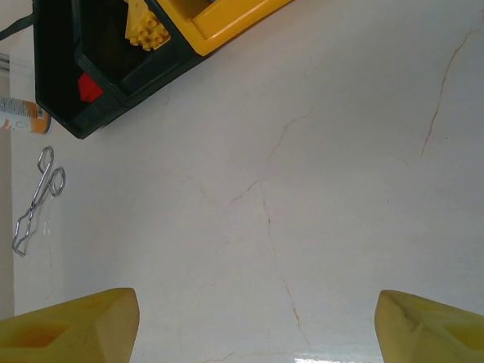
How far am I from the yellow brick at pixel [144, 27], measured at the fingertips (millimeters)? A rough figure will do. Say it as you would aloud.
three hundred one millimetres
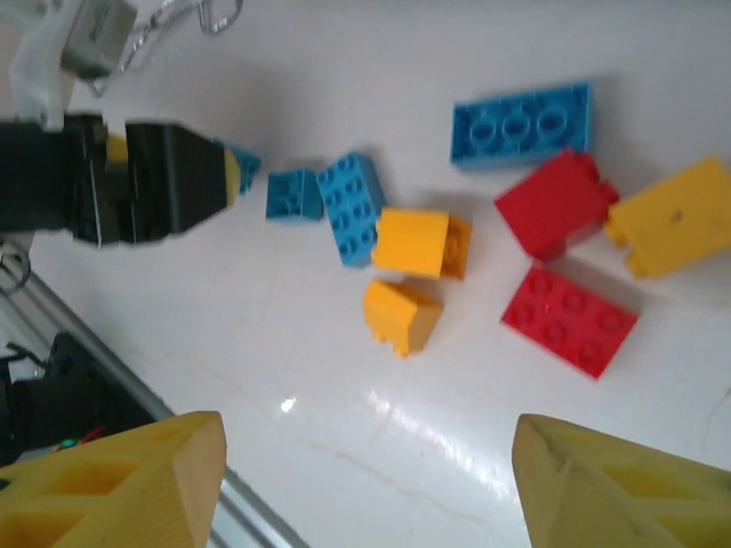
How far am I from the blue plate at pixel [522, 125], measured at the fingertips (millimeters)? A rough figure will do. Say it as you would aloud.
one hundred seventy-six millimetres
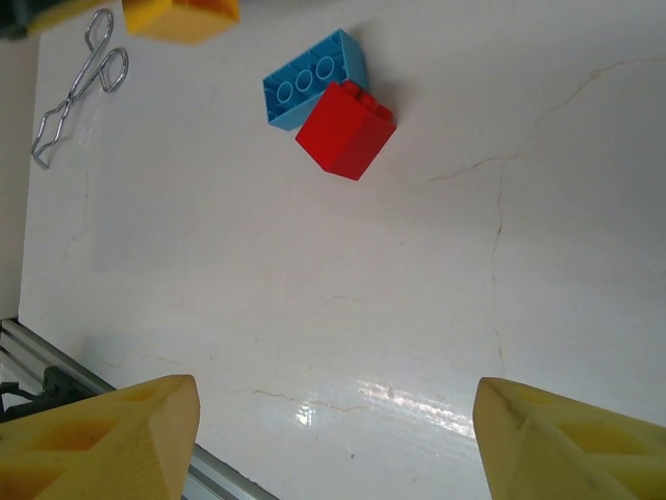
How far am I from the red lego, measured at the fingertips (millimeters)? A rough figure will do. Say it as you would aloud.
one hundred fifty-one millimetres
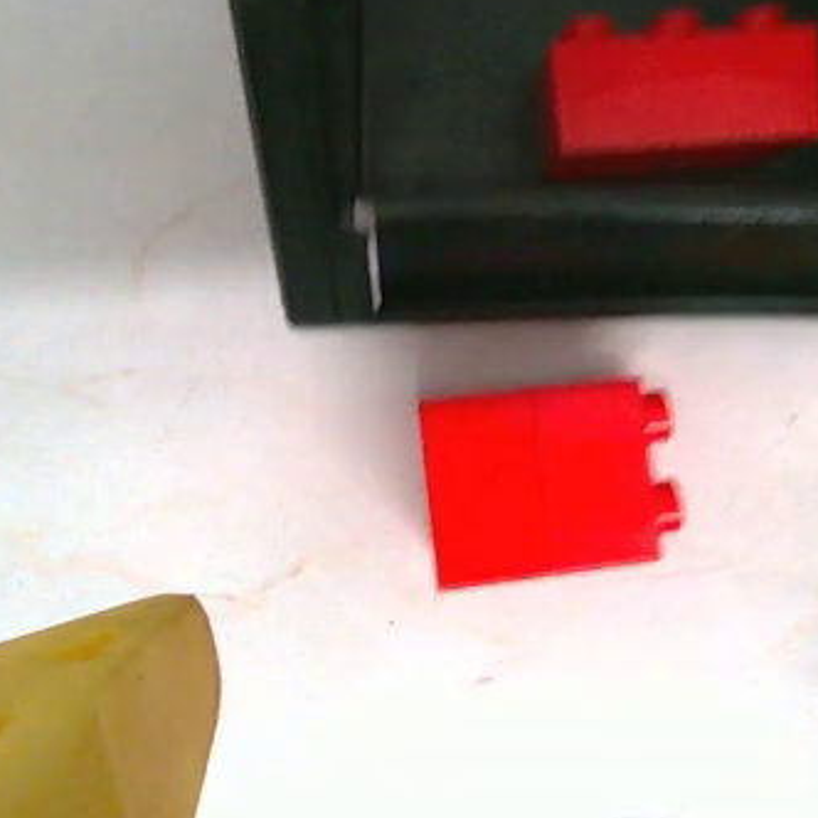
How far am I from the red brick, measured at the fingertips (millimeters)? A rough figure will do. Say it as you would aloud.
sixty-eight millimetres
